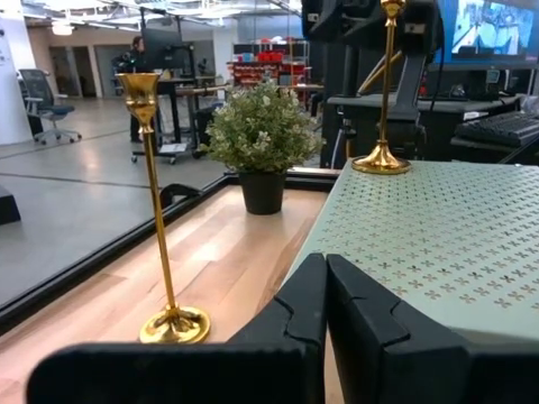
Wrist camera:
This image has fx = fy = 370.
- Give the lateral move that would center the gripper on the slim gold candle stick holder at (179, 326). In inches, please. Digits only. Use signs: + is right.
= -4.9
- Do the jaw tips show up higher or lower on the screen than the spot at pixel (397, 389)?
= higher
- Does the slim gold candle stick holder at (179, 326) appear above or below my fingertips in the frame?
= below
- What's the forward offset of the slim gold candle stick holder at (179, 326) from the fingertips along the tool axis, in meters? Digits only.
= 0.202
